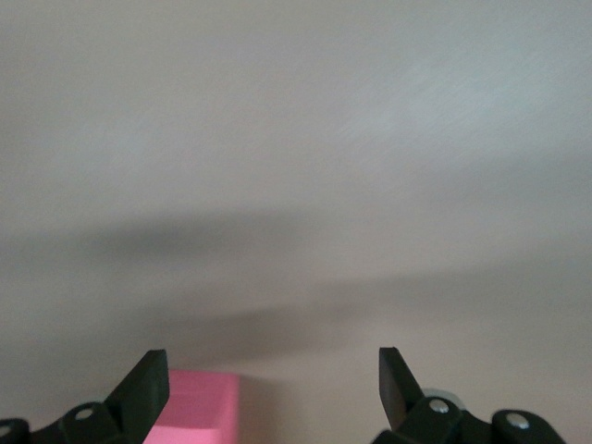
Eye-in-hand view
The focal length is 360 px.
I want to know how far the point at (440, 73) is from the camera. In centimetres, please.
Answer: The depth is 23.5 centimetres.
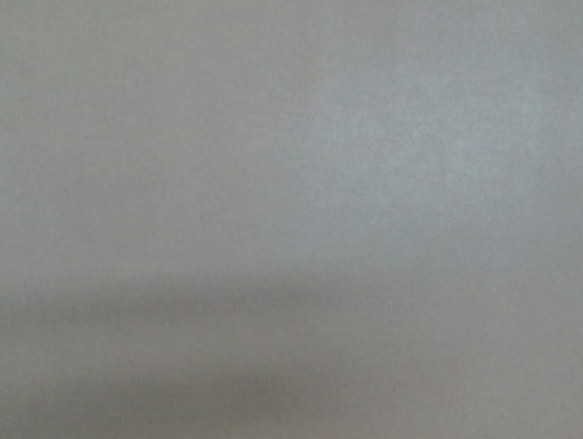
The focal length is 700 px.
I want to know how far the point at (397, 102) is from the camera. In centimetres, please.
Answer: The depth is 60.9 centimetres.
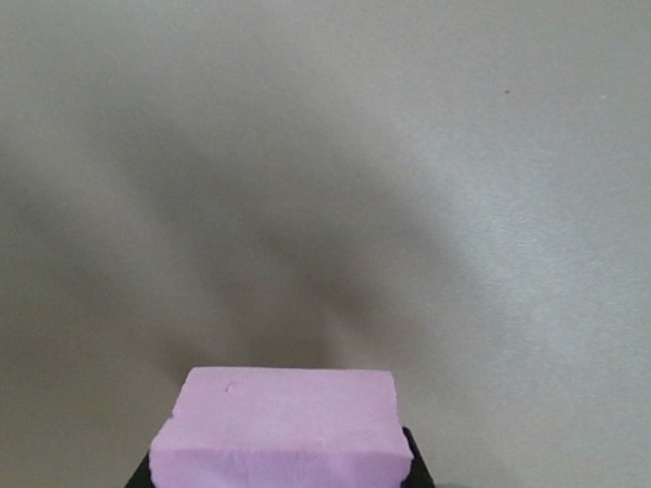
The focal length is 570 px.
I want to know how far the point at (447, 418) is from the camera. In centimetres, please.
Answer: The depth is 25.5 centimetres.
